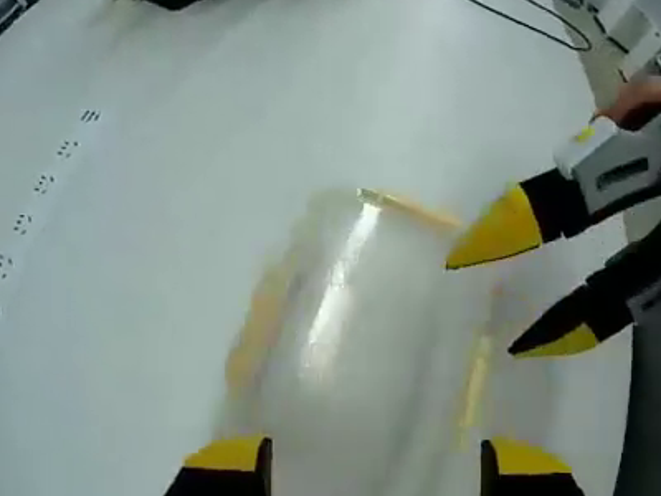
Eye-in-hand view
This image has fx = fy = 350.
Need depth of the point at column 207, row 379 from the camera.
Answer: 204 millimetres.
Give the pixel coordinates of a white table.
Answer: column 103, row 235
